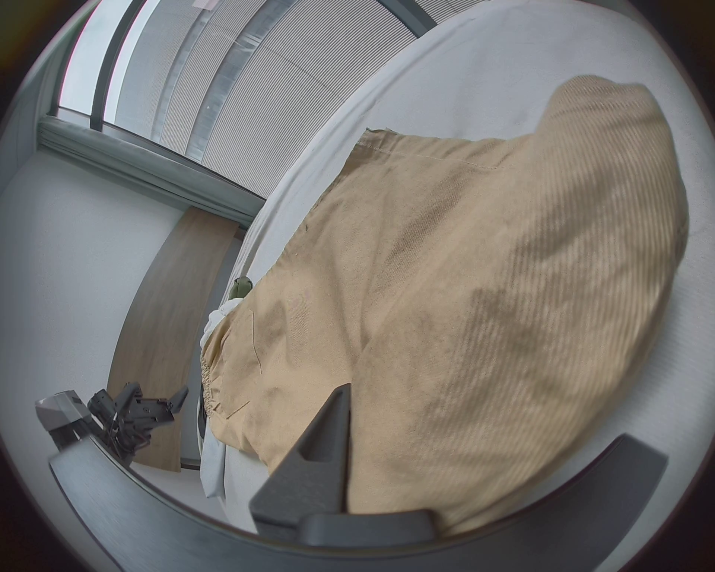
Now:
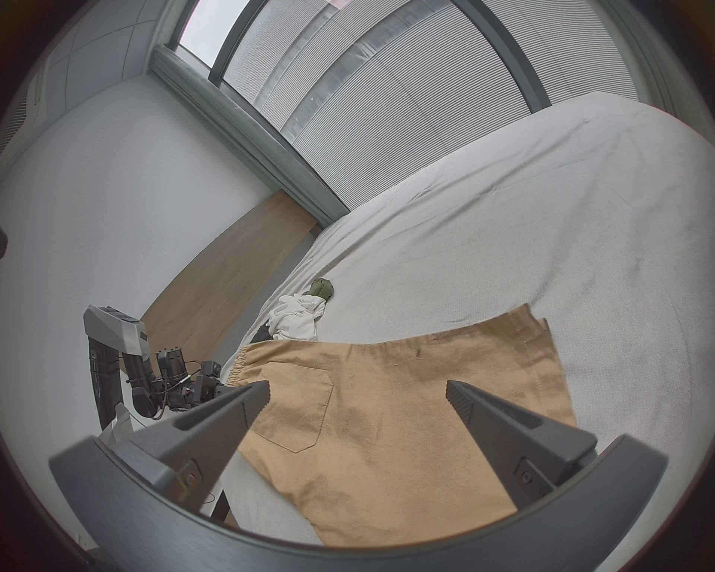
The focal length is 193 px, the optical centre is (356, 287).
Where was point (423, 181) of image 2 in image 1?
[320, 136]
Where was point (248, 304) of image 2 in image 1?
[197, 335]
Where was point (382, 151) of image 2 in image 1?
[277, 126]
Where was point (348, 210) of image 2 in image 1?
[263, 200]
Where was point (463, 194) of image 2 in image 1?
[351, 122]
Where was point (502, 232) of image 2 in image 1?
[390, 127]
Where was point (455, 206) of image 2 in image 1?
[343, 136]
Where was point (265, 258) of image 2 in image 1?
[197, 281]
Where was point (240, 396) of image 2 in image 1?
on the gripper
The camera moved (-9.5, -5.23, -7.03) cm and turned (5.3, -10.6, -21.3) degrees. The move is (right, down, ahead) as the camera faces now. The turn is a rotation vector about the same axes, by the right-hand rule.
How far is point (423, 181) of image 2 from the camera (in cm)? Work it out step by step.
Match in image 1: (320, 136)
Lens distortion: too large to triangulate
Depth ≈ 71.0 cm
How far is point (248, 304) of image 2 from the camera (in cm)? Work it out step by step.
Match in image 1: (197, 335)
Lens distortion: too large to triangulate
Depth ≈ 97.3 cm
